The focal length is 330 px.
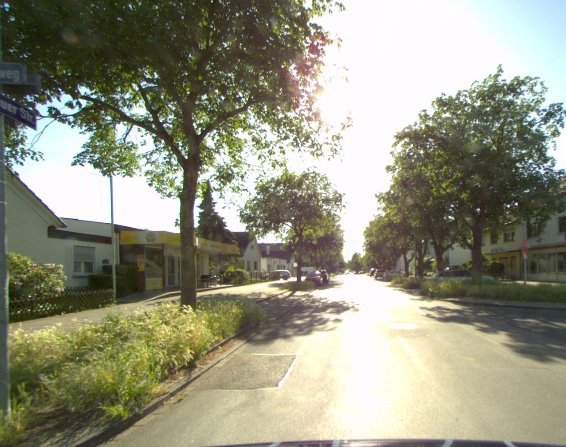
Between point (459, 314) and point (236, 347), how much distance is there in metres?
7.81

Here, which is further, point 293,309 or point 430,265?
point 430,265

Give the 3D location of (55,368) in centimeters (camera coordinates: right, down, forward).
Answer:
(-321, 212, 516)

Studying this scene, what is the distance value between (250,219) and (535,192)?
1960 cm

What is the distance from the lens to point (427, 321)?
367 inches

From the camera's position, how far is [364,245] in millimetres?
60540

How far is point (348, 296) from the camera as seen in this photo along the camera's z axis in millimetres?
19541

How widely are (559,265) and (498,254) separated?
35.4 ft

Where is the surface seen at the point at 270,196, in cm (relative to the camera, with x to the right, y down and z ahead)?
(-73, -186, 2564)

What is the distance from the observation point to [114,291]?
16598mm

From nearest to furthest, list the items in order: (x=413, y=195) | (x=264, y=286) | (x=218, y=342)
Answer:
(x=218, y=342)
(x=413, y=195)
(x=264, y=286)

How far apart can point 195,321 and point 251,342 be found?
1393 millimetres

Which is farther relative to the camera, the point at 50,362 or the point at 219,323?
the point at 219,323

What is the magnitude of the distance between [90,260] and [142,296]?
2.82m

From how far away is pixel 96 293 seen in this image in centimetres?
1460

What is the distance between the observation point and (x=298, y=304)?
54.7 feet

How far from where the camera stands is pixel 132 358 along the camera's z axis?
4783 mm

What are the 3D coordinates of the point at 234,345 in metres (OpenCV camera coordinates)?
(-1.10, 2.88, 7.87)

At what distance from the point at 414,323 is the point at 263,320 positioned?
4665mm

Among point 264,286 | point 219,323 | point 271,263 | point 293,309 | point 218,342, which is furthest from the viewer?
point 271,263

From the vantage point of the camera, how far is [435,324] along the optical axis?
873 cm

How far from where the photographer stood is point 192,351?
20.3 ft

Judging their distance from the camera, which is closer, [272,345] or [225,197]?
[272,345]
